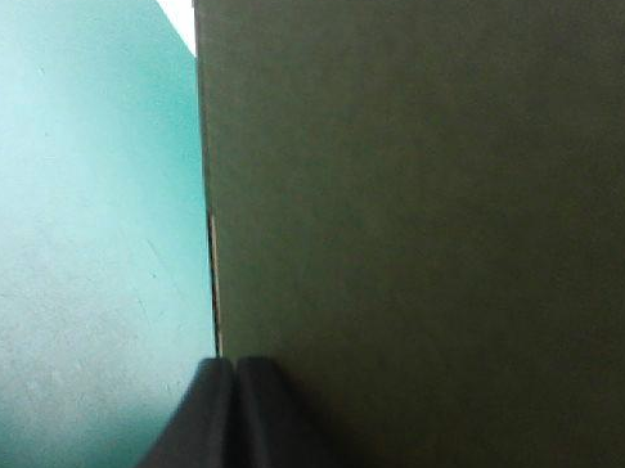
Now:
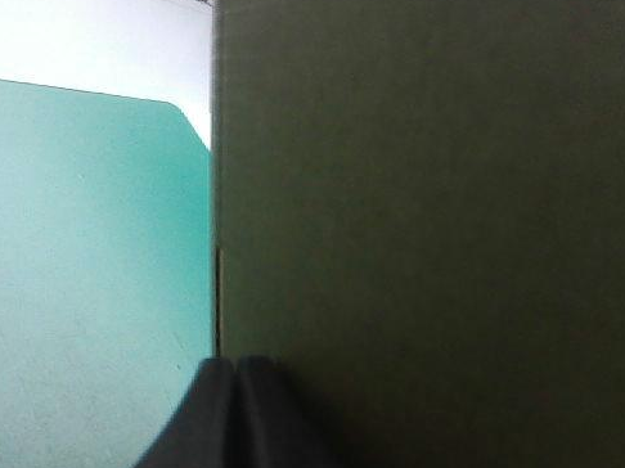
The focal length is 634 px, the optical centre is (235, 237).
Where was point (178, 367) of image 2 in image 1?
[153, 276]
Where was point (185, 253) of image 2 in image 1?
[161, 158]
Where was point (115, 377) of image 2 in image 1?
[84, 287]
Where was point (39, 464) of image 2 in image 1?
[1, 378]
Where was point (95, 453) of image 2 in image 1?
[63, 365]
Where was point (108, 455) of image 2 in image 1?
[77, 368]
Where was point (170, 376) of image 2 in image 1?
[145, 286]
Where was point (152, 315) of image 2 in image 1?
[125, 223]
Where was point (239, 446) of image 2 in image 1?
on the gripper
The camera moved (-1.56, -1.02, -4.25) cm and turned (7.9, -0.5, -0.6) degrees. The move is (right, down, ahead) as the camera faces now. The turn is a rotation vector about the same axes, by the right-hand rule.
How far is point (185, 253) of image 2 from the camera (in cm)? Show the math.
In image 1: (161, 158)
Lens distortion: small
With the camera's turn undone = (161, 158) rotated by (-7.9, 0.5, 0.6) degrees = (168, 245)
Parallax in x = 168 - 185 = -17 px
Pixels from centre = 168 - 235 = -67 px
Depth = (focal length × move right - pixels from centre × move ahead) / parallax = (634 × (-1.56) - (-67) × (-4.25)) / (-17) = (-989.04 - 284.75) / (-17) = -1273.79 / (-17) = 74.9 cm
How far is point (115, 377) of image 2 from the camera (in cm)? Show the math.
In image 1: (84, 287)
Lens distortion: small
With the camera's turn undone = (84, 287) rotated by (-7.9, 0.5, 0.6) degrees = (86, 375)
Parallax in x = 86 - 115 = -29 px
Pixels from centre = 86 - 235 = -149 px
Depth = (focal length × move right - pixels from centre × move ahead) / parallax = (634 × (-1.56) - (-149) × (-4.25)) / (-29) = (-989.04 - 633.25) / (-29) = -1622.29 / (-29) = 55.9 cm
